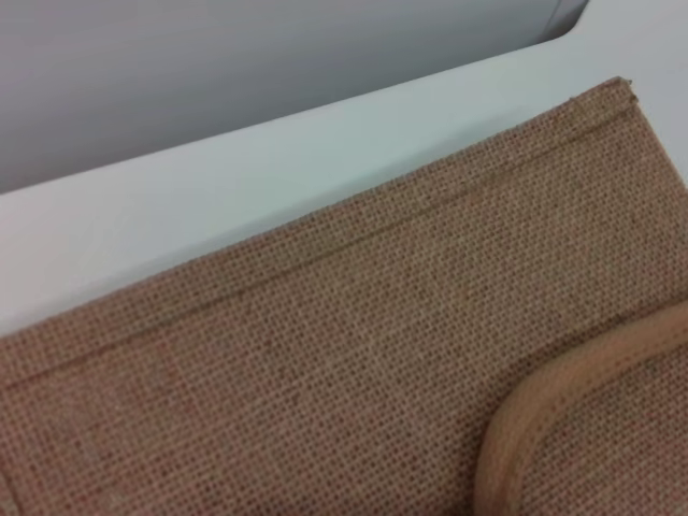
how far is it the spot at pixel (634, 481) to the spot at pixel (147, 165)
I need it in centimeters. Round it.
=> Close to 19 cm.
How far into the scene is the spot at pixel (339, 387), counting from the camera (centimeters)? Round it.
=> Somewhere near 20 cm.
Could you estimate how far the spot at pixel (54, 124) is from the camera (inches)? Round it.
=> About 10 in from the camera.
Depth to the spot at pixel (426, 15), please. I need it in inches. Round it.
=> The camera is 12 in from the spot at pixel (426, 15).
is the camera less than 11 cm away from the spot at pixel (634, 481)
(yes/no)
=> No.
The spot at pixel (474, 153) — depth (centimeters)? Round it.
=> 22 cm from the camera.
